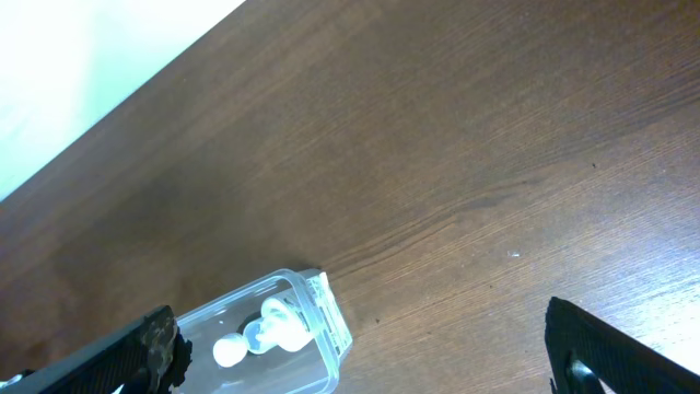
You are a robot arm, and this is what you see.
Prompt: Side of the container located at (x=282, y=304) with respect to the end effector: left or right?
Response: Left.

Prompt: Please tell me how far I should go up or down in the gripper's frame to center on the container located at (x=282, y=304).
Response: 18.5 cm down.

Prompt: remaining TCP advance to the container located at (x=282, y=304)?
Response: 21.6 cm.

